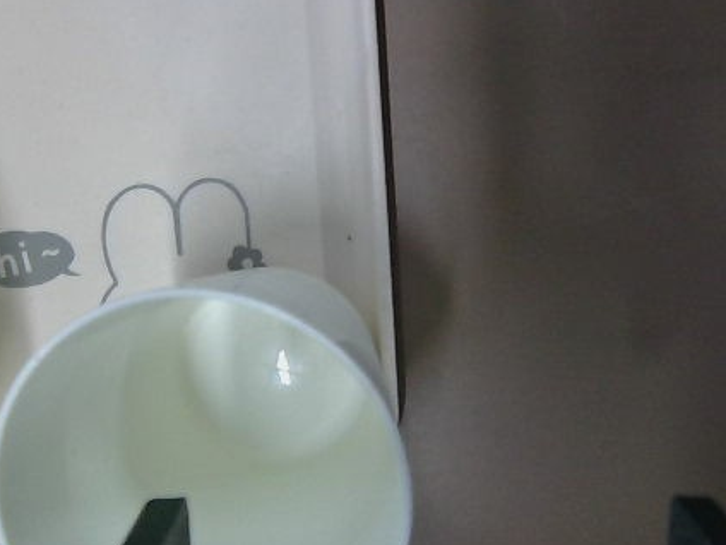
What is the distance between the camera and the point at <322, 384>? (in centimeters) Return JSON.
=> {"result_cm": 22.9}
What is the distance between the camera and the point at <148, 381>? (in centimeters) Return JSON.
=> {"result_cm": 21.4}
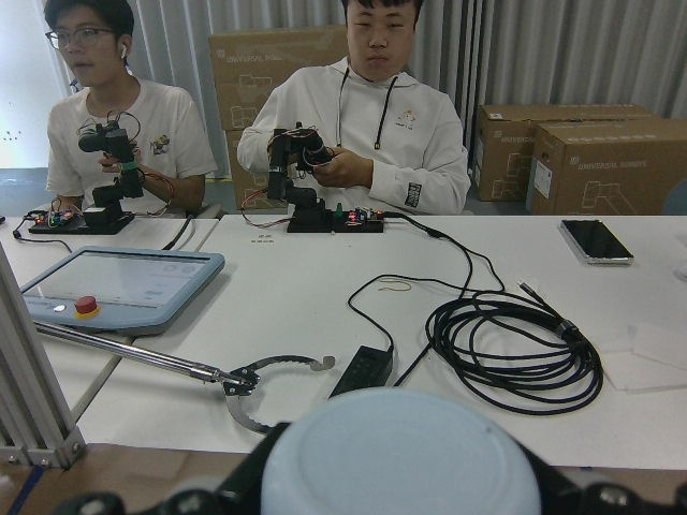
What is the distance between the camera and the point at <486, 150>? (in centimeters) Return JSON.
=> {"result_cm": 282.8}
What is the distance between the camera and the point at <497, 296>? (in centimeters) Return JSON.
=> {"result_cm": 78.7}
